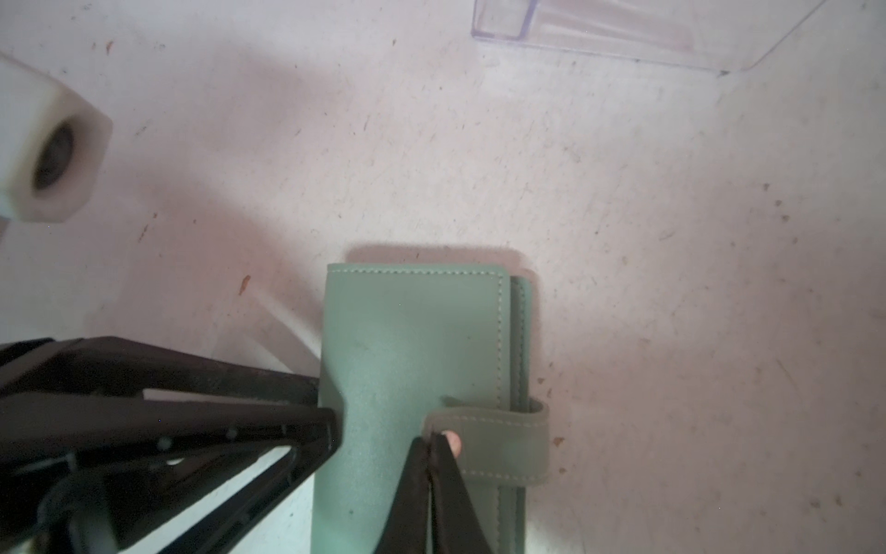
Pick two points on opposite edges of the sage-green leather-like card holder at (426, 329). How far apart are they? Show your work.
Real size: about 7.7 cm
Opposite edges: (333, 409), (547, 409)
Size in the image = 547 - 333 = 214 px
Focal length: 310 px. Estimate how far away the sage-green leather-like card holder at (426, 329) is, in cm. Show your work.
Distance = focal length * real size / size in the image = 310 * 7.7 / 214 = 11.2 cm
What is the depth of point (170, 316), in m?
0.152
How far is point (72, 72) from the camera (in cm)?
18.4
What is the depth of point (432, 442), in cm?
8.8
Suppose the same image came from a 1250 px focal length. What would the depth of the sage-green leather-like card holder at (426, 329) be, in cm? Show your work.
Distance = focal length * real size / size in the image = 1250 * 7.7 / 214 = 45.0 cm
